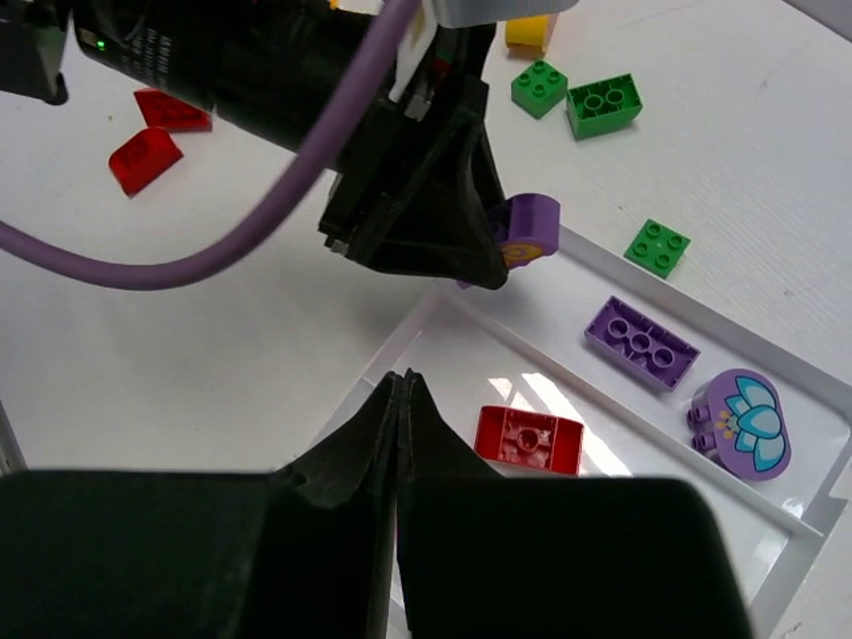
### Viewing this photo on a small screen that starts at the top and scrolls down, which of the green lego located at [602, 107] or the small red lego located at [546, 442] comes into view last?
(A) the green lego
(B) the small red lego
(B)

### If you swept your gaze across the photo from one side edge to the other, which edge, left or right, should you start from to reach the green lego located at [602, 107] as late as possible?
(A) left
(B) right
(A)

